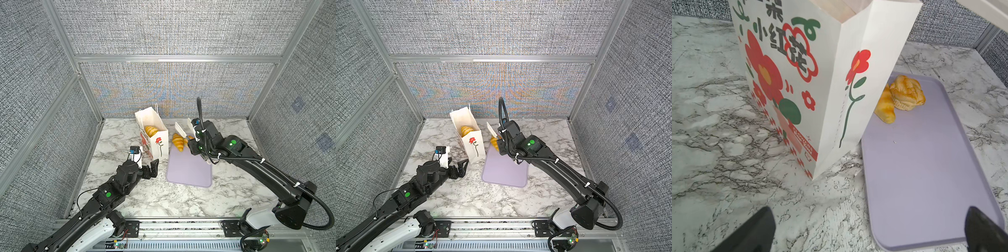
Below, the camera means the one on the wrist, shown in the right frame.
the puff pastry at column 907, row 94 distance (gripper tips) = 379 mm
